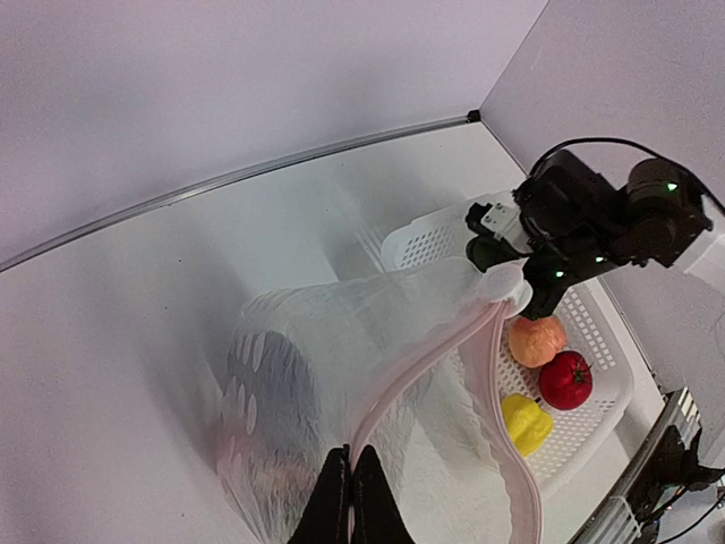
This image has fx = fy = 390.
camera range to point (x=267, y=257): 49.0 cm
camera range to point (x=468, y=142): 70.7 cm
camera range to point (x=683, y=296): 51.5 cm
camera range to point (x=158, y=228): 46.8 cm
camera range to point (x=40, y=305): 37.8 cm
